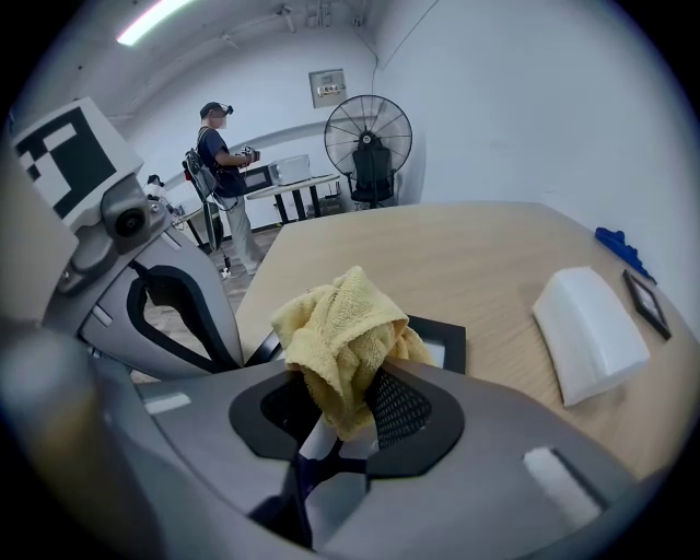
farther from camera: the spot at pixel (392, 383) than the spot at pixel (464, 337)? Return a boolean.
False

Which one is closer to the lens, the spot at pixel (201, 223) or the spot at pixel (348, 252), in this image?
The spot at pixel (348, 252)

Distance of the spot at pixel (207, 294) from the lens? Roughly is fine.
9 cm

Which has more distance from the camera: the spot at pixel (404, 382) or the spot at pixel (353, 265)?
The spot at pixel (353, 265)

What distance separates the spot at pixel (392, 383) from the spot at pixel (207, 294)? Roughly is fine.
13 cm

